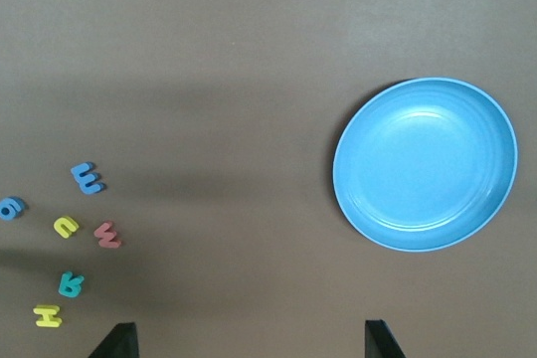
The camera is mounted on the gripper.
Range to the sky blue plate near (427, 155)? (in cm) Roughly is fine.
roughly 43 centimetres
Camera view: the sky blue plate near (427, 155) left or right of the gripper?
right
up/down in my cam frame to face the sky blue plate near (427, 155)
up
